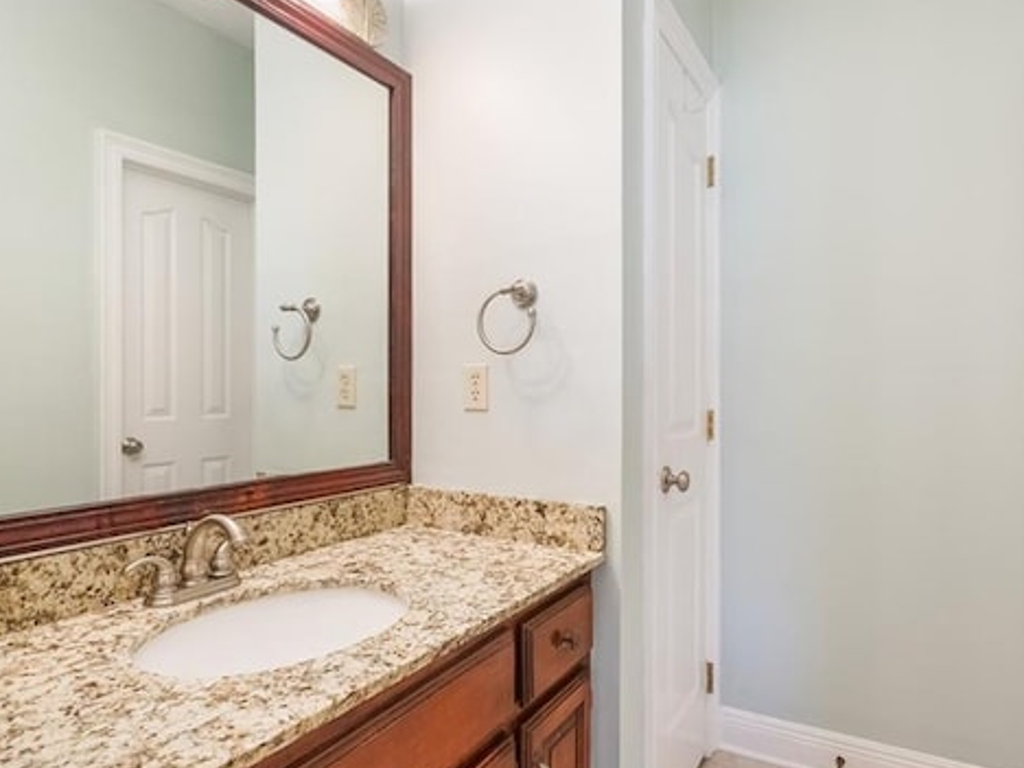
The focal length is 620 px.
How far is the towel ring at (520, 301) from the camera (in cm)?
142.6
